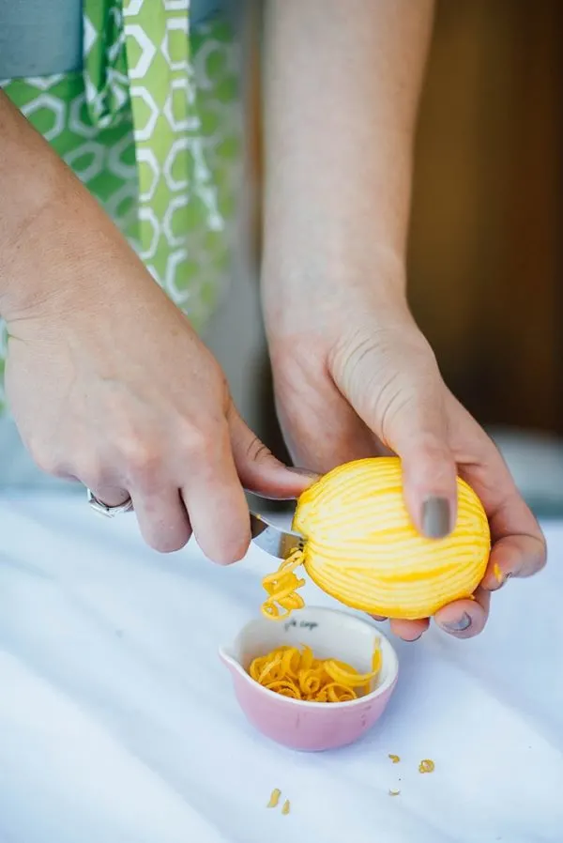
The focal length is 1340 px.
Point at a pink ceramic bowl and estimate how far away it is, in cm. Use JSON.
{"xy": [325, 646], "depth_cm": 62.1}
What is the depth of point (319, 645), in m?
0.621
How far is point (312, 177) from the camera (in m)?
0.711
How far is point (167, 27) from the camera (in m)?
0.669
